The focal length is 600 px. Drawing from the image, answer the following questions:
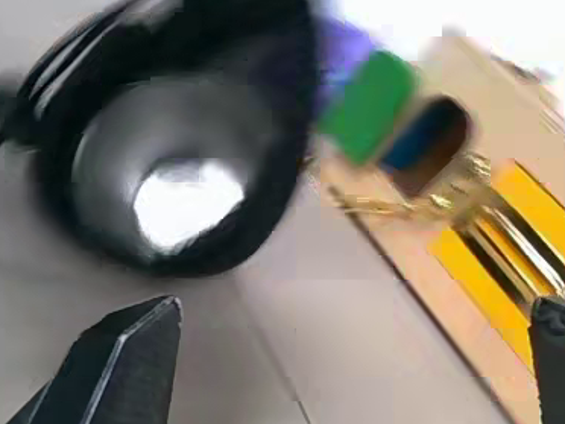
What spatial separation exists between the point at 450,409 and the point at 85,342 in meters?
0.249

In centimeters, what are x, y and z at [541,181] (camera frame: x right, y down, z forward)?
(14.0, -1.6, 32.1)

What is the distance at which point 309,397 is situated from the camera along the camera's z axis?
233 mm

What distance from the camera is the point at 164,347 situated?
0.092 metres

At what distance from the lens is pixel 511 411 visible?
31.6 cm

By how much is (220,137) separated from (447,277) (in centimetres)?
21.8

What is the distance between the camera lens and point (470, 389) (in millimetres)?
313

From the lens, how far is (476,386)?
0.320 meters

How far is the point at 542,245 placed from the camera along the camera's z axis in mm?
315

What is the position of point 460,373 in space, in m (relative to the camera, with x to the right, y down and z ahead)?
(0.099, 0.089, 0.322)

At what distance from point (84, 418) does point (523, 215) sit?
0.303 m

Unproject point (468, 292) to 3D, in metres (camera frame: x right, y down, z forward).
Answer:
(0.108, 0.047, 0.339)

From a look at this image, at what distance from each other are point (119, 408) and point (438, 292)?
1.000ft

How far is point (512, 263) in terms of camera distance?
0.324m

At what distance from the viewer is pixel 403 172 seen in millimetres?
377

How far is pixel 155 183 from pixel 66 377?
0.359 ft

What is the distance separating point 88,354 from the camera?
74mm
